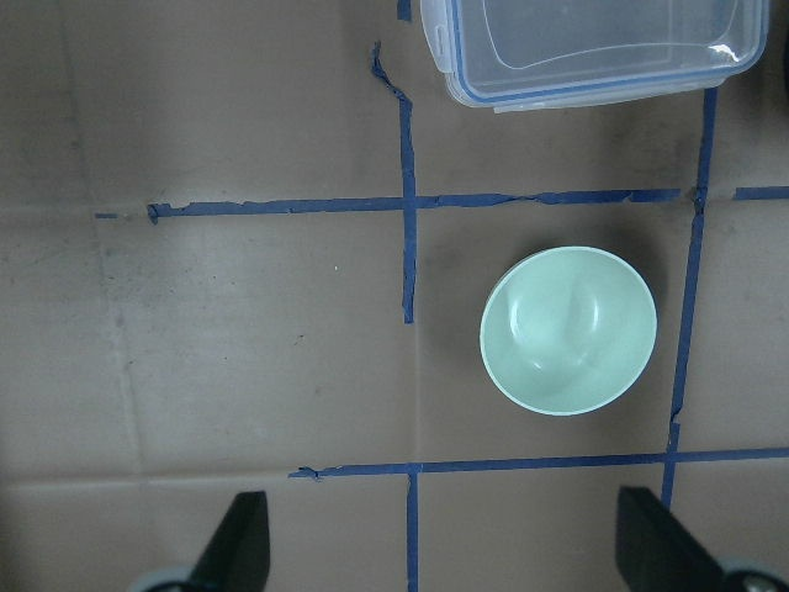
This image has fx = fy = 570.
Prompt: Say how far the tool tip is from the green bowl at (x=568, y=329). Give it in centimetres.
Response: ~35.3 centimeters

